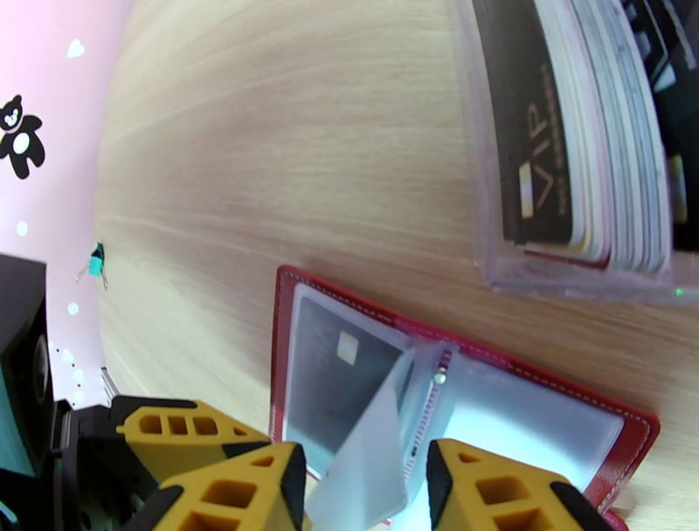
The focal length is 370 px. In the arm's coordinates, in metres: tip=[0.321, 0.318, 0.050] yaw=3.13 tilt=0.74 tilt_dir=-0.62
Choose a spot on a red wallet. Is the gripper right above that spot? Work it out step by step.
Red wallet: pixel (384, 358)
Spot straight below the gripper: (404, 431)
Offset right in the image ≈ -0.018 m
Offset up in the image ≈ 0.017 m
Image right, in the arm's axes = (cos(yaw), sin(yaw)) = (cos(3.13), sin(3.13)) = (-1.000, 0.012)
Image up, in the arm's axes = (-sin(yaw), cos(yaw)) = (-0.012, -1.000)
Move = offset right × image right + offset up × image up = -0.018 × (-1.000, 0.012) + 0.017 × (-0.012, -1.000) = (0.018, -0.017) m
New position = tip + move = (0.321, 0.318) + (0.018, -0.017) = (0.339, 0.301) m
Length of the move = √(0.018² + (-0.017)²) = 0.025 m
Lined up (within 0.02 m)? 0.025 ≥ 0.02, so no
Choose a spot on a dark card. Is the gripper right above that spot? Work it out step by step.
Dark card: pixel (532, 154)
Spot straight below the gripper: (404, 431)
Offset right in the image ≈ 0.038 m
Offset up in the image ≈ 0.073 m
Image right, in the arm's axes = (cos(yaw), sin(yaw)) = (cos(3.13), sin(3.13)) = (-1.000, 0.012)
Image up, in the arm's axes = (-sin(yaw), cos(yaw)) = (-0.012, -1.000)
Move = offset right × image right + offset up × image up = 0.038 × (-1.000, 0.012) + 0.073 × (-0.012, -1.000) = (-0.039, -0.073) m
New position = tip + move = (0.321, 0.318) + (-0.039, -0.073) = (0.282, 0.245) m
Length of the move = √((-0.039)² + (-0.073)²) = 0.083 m
Lined up (within 0.02 m)? 0.083 ≥ 0.02, so no
